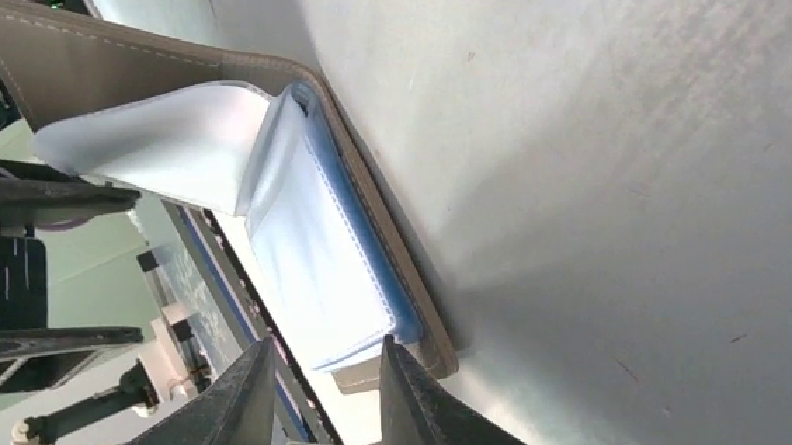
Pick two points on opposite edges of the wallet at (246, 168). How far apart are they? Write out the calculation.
Real size ≈ 12.4 cm
Edges: (33, 3), (442, 321)
Size in pixels = √((442 − 33)² + (321 − 3)²) = 518 px
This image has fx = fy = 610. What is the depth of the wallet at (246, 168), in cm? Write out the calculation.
Depth = focal length × real size ÷ size in pixels = 610 × 12.4 ÷ 518 = 14.6 cm
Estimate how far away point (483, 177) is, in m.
0.106
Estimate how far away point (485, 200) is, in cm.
10.9
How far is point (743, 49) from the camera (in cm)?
5.9
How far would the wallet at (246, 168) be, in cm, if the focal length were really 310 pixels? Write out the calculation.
Depth = focal length × real size ÷ size in pixels = 310 × 12.4 ÷ 518 = 7.4 cm
